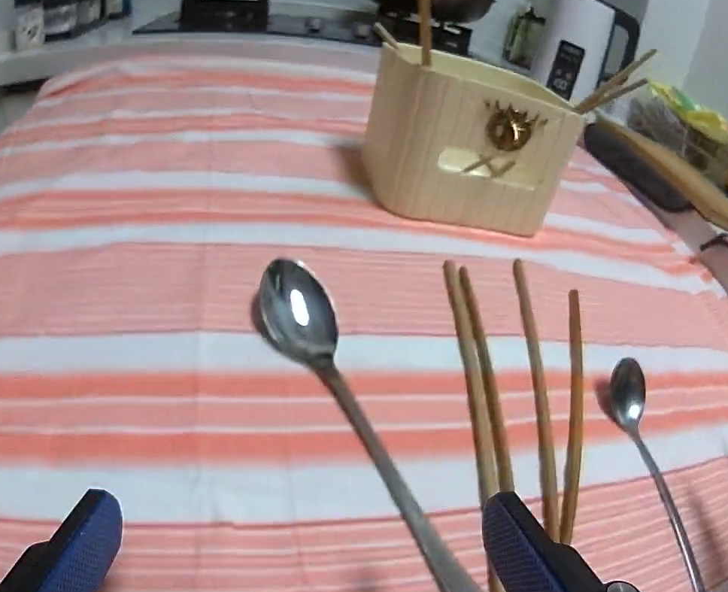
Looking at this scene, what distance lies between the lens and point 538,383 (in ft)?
0.836

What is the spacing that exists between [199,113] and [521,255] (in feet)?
1.249

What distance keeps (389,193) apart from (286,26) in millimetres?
657

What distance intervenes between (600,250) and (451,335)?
25.3cm

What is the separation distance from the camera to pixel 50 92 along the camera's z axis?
53.6cm

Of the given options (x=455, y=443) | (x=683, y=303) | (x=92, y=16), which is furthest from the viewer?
(x=92, y=16)

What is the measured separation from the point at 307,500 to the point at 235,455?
3.7 cm

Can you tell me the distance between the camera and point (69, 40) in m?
0.640

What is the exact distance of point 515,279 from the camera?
33.9 centimetres

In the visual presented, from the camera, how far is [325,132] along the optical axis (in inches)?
19.33

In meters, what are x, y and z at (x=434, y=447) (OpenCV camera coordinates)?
(0.034, 0.070, 0.210)

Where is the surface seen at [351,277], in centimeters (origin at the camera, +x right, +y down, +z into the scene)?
(-0.8, -1.2, 29.6)

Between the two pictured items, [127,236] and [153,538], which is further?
[127,236]

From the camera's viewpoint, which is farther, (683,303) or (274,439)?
(683,303)

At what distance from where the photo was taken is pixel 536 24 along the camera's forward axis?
1087mm

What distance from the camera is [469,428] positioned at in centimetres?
22.3

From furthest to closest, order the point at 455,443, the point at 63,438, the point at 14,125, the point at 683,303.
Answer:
the point at 14,125, the point at 683,303, the point at 455,443, the point at 63,438

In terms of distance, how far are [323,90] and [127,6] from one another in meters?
0.765

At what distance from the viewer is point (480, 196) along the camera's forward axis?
1.220 feet

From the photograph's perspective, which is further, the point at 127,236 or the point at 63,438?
the point at 127,236

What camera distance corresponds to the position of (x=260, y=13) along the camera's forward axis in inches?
33.06

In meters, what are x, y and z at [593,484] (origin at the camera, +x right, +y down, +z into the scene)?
(0.125, 0.093, 0.210)

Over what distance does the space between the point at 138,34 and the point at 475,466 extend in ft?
2.744
